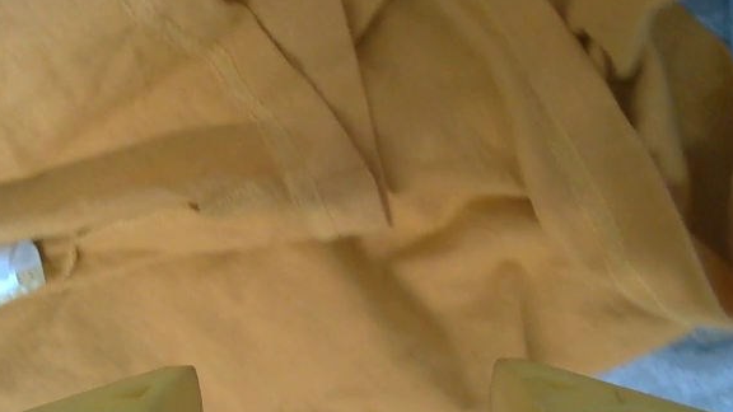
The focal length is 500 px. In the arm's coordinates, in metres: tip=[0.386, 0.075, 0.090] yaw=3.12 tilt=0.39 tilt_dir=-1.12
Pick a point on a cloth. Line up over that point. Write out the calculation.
Cloth: at (336, 153)
Spot straight below the gripper: (381, 290)
Offset right in the picture ≈ -0.010 m
Offset up in the picture ≈ 0.044 m
Picture right, in the arm's axes = (cos(yaw), sin(yaw)) = (cos(3.12), sin(3.12)) = (-1.000, 0.022)
Picture up, in the arm's axes = (-sin(yaw), cos(yaw)) = (-0.022, -1.000)
Move = offset right * picture right + offset up * picture up = -0.010 * (-1.000, 0.022) + 0.044 * (-0.022, -1.000) = (0.009, -0.044) m
Goal = tip + move = (0.386, 0.075) + (0.009, -0.044) = (0.395, 0.031) m
Distance to move = sqrt(0.009^2 + (-0.044)^2) = 0.045 m
Lined up to begin with (within 0.02 m)? 0.045 >= 0.02, so no
